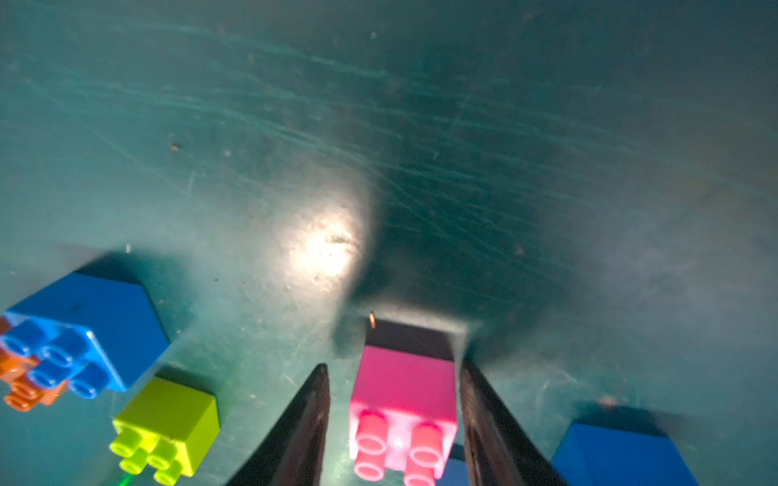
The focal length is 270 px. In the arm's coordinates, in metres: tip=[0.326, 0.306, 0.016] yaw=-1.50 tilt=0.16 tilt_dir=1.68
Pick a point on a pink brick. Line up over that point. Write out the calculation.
Pink brick: at (402, 391)
Spot straight below the gripper: (401, 394)
Offset right in the image: about 0.001 m
Offset up in the image: about 0.014 m
Image right, in the arm's axes = (cos(yaw), sin(yaw)) = (cos(-1.50), sin(-1.50)) = (0.071, -0.997)
Image up, in the arm's axes = (-sin(yaw), cos(yaw)) = (0.997, 0.071)
Move = offset right * image right + offset up * image up = 0.001 * (0.071, -0.997) + 0.014 * (0.997, 0.071) = (0.014, 0.000) m
Target = tip + move = (0.326, 0.306) + (0.014, 0.000) = (0.340, 0.306) m
Distance to move = sqrt(0.014^2 + 0.000^2) = 0.014 m
Lined up before the move (within 0.02 m)? 0.014 < 0.02, so yes
